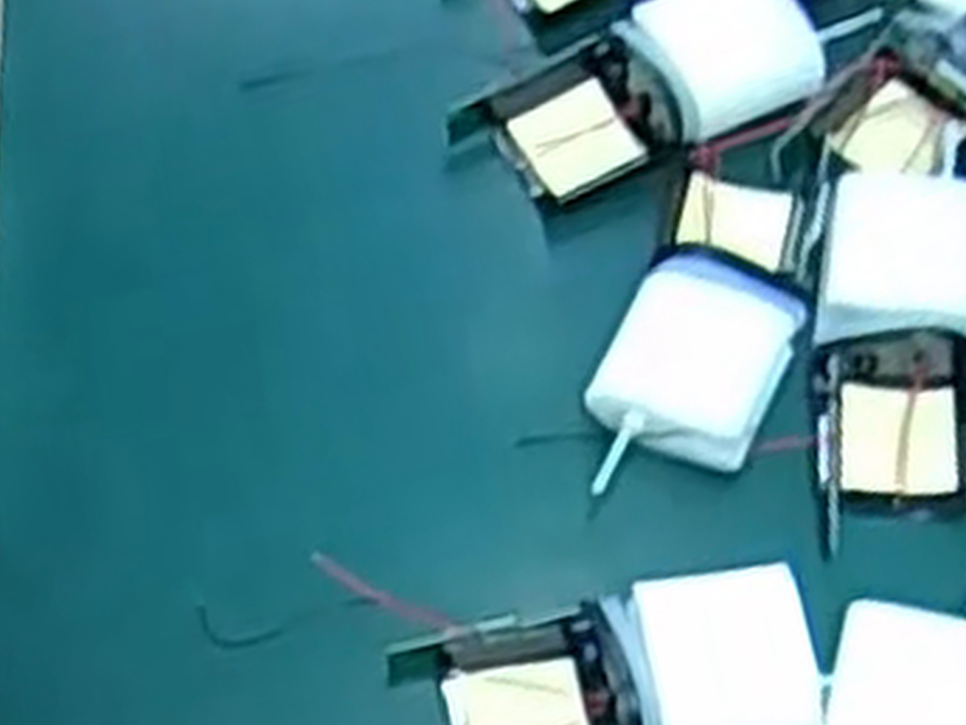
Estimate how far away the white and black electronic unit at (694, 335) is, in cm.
42.3
